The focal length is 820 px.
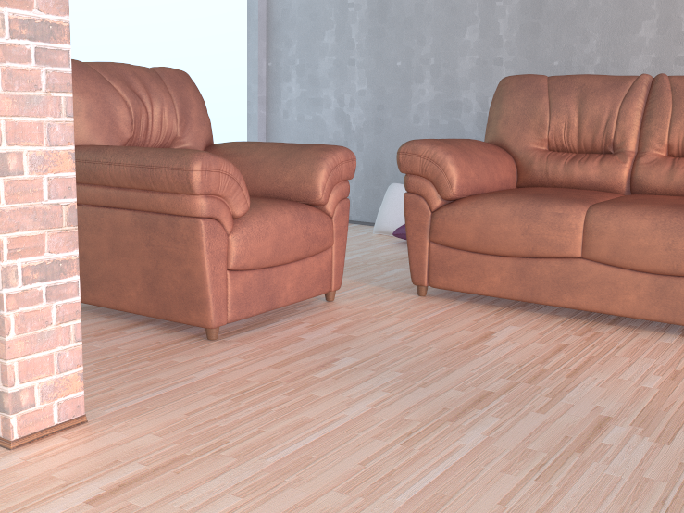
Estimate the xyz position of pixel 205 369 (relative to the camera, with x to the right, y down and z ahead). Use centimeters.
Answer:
(-40, 33, 243)

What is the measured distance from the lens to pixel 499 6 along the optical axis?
487 centimetres

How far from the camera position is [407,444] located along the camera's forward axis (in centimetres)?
191

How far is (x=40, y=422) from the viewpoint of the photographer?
1.91 m

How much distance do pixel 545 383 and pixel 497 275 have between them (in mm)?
910

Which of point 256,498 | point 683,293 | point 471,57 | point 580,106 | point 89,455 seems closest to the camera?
point 256,498

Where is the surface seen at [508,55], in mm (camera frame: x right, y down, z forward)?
(995, -1202, 4873)

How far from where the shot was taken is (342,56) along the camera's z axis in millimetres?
5519

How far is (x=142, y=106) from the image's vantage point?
3192 mm

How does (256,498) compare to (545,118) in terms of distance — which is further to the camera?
(545,118)

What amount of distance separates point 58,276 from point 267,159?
1.48 metres

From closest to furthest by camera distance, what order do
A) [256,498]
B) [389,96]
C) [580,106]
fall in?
[256,498], [580,106], [389,96]

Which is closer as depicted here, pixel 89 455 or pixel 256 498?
pixel 256 498

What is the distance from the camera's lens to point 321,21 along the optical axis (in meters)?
5.57

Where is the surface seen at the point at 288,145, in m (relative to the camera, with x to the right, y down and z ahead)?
(-0.22, -0.45, 3.33)

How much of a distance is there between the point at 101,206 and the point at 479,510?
1.77m

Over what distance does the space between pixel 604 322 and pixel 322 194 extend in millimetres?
1177

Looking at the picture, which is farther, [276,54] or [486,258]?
[276,54]

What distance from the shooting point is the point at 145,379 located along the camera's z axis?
2.34 metres

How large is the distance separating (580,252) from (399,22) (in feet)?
8.94

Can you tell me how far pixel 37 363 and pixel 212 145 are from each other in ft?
5.94

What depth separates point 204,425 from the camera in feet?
6.59

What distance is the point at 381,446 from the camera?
1.90m
